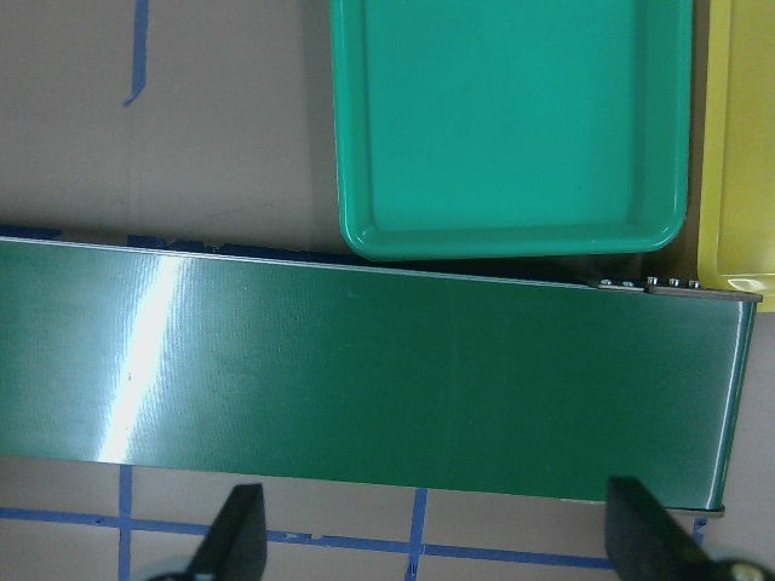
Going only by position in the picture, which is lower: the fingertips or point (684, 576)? point (684, 576)
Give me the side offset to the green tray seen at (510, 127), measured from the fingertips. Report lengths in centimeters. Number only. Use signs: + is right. 7.7
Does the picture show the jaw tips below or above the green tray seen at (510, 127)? below
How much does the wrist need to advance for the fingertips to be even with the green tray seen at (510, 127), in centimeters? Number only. 28.0
